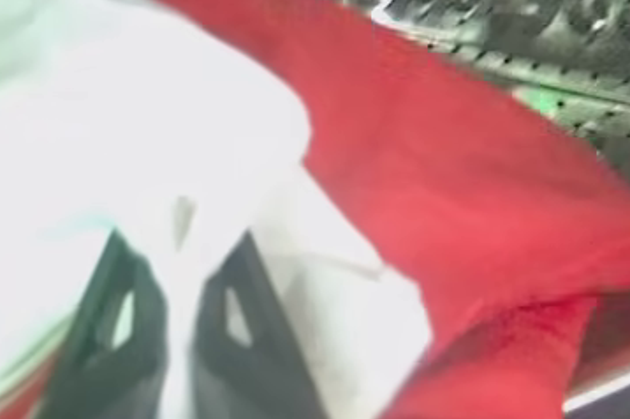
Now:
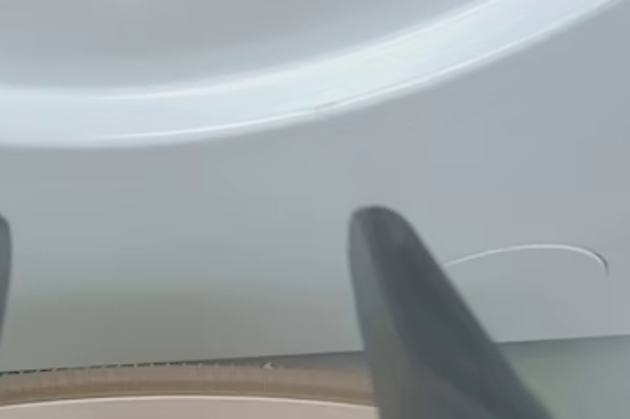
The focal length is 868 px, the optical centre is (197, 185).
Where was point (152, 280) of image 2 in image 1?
out of view
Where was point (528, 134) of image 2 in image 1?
out of view
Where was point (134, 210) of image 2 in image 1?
out of view
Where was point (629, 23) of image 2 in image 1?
out of view
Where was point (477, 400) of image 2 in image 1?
on the gripper
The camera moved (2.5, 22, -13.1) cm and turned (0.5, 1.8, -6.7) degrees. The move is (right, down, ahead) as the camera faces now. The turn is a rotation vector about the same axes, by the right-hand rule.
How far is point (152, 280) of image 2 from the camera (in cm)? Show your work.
In image 1: out of view, so can't triangulate
Depth ≈ 40.3 cm
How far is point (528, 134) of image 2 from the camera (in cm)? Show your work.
In image 1: out of view, so can't triangulate
Depth ≈ 33.5 cm
